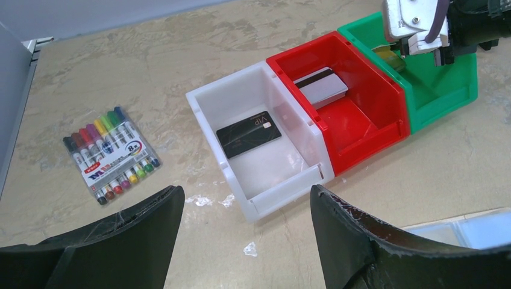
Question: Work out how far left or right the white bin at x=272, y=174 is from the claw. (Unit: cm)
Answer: My estimate is 2.5cm right.

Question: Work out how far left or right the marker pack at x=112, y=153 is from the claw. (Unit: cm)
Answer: My estimate is 21.1cm left.

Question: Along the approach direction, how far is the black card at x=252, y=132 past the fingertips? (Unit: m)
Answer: 0.199m or so.

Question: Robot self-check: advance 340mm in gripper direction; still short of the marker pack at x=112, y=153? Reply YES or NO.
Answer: NO

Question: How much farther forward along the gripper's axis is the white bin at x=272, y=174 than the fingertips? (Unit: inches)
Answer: 5.2in from the fingertips.

